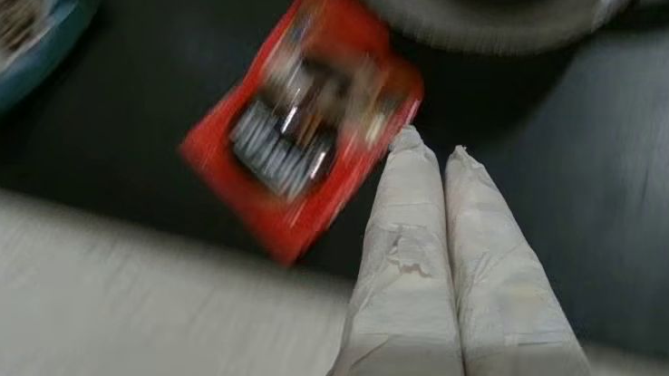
Query: Horizontal direction for moving the black kettle tray at pixel 639,133 to the small red foil sachet? (left/right)
Result: left
Query: Is the small red foil sachet narrow enough to fit in a gripper that opens to 10 cm?
Result: Yes
